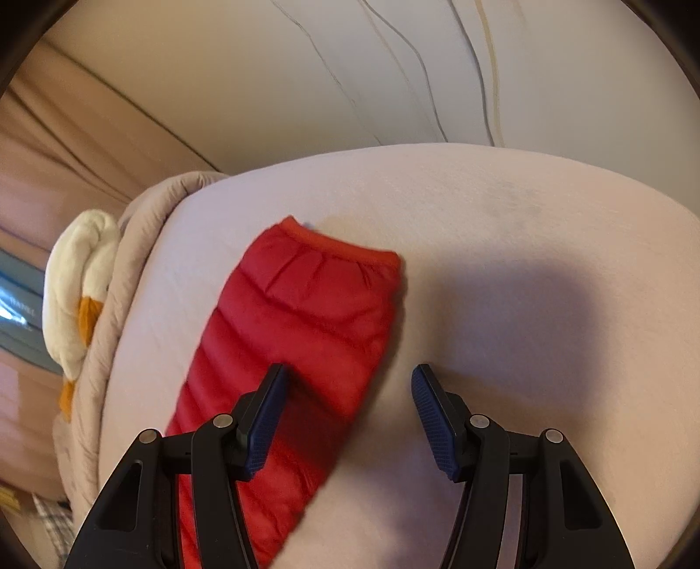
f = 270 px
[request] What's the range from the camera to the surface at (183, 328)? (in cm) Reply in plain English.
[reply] I'd say 23.5cm.
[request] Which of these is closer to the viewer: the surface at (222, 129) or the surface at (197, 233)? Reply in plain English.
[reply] The surface at (197, 233) is nearer.
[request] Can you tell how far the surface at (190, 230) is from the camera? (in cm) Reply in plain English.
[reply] 33.3cm, roughly.
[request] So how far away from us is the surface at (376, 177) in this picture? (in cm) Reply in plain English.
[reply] Around 16.3cm.
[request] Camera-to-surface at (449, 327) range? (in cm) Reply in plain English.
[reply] Looks like 10.9cm.
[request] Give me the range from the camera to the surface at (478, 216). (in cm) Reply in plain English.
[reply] It's about 11.9cm away.
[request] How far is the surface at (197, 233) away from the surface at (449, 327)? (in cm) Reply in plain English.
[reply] Just about 32.6cm.
